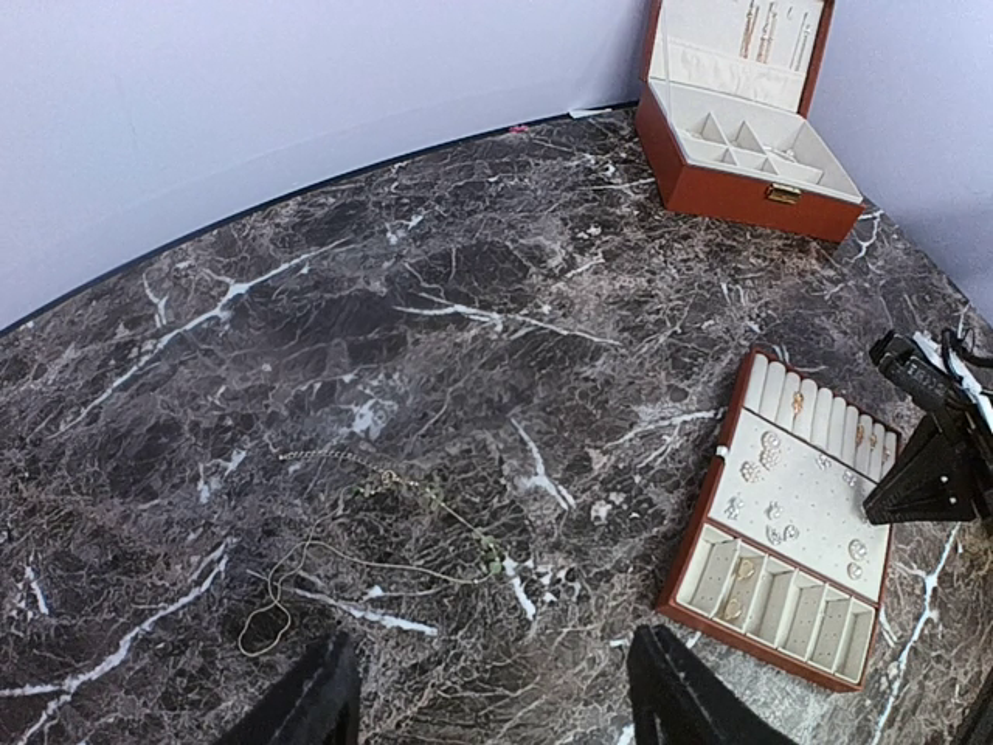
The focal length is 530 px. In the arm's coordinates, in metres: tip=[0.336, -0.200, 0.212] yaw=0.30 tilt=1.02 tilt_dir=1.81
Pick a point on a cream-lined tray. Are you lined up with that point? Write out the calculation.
Cream-lined tray: at (778, 575)
Spot straight below the gripper: (457, 682)
Error right in the picture ≈ 0.200 m
Error up in the picture ≈ 0.049 m
Picture right, in the arm's axes = (cos(yaw), sin(yaw)) = (cos(0.30), sin(0.30)) = (0.955, 0.296)
Picture up, in the arm's axes = (-sin(yaw), cos(yaw)) = (-0.296, 0.955)
Move = error right * picture right + error up * picture up = 0.200 * (0.955, 0.296) + 0.049 * (-0.296, 0.955) = (0.176, 0.106) m
Goal = tip + move = (0.336, -0.200) + (0.176, 0.106) = (0.512, -0.094) m
Length of the move = sqrt(0.176^2 + 0.106^2) = 0.205 m
Lined up (within 0.02 m)? 0.205 >= 0.02, so no
